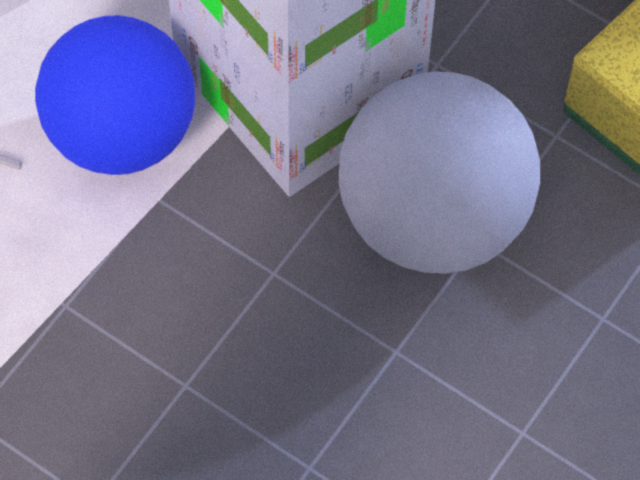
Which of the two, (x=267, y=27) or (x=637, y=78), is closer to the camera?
(x=267, y=27)

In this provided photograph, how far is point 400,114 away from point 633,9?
0.107 m

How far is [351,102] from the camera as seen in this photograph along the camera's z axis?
0.764m

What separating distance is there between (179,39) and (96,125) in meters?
0.059

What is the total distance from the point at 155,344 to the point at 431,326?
9.7 cm

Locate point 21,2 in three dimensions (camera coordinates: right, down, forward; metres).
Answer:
(-0.113, -0.090, 0.827)

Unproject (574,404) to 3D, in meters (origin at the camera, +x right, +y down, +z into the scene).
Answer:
(0.088, 0.057, 0.760)

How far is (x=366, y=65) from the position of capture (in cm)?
74.9

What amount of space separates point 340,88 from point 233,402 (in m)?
0.115

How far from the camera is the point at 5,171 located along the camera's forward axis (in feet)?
2.617

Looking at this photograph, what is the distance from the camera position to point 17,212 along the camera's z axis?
0.790m

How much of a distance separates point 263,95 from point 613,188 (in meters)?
0.138

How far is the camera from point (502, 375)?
2.509ft

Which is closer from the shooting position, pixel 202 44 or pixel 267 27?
pixel 267 27

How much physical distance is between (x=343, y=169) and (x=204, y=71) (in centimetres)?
7.5

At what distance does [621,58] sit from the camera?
77.6cm

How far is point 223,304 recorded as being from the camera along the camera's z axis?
0.776 metres

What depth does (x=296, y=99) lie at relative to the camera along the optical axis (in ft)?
2.405

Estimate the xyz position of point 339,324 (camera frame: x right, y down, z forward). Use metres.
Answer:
(0.007, 0.030, 0.773)

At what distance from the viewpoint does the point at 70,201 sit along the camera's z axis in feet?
2.600
